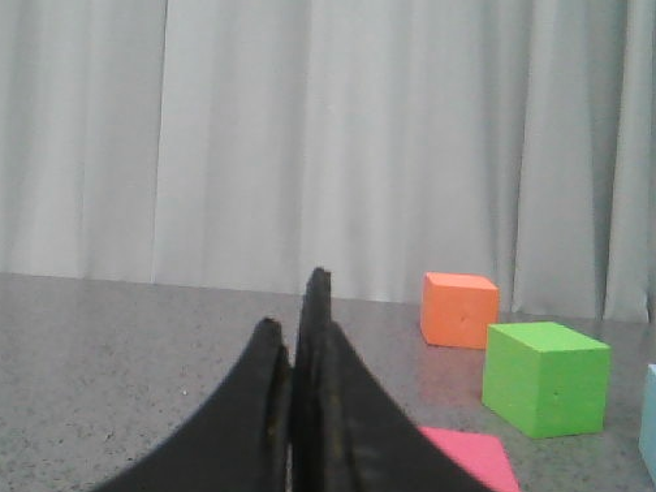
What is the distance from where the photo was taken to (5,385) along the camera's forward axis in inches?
18.28

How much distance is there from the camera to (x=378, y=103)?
0.760 m

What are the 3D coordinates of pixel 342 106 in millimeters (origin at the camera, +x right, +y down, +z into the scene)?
(18, -168, 763)

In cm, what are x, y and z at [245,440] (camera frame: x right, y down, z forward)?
(-1.0, 2.3, 7.7)

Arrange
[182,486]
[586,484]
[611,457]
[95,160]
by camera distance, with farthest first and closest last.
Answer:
[95,160] > [611,457] > [586,484] > [182,486]

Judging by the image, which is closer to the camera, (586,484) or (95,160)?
(586,484)

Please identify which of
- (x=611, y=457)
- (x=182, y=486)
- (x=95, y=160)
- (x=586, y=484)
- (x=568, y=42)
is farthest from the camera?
(x=95, y=160)

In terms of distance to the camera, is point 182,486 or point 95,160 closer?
point 182,486

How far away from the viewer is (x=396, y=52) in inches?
29.66

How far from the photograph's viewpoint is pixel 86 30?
758 mm

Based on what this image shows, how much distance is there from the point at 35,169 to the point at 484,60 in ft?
1.845

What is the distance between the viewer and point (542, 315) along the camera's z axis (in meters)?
0.792

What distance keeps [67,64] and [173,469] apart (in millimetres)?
796

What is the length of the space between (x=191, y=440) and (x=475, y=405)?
451mm

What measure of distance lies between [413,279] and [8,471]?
529 mm

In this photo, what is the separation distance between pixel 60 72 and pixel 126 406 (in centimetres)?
49.2

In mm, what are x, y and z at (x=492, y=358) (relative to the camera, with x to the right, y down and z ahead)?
(124, 84, 491)

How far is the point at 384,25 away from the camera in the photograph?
75.0 cm

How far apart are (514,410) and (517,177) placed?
0.382 meters

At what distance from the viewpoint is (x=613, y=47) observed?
0.745 m

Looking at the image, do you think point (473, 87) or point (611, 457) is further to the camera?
point (473, 87)

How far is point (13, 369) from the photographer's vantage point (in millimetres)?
495

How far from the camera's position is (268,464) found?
7.4 cm
